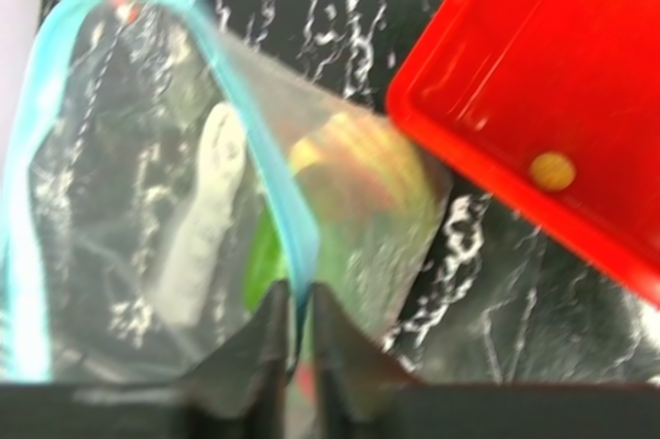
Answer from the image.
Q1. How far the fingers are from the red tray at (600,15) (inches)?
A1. 11.1 inches

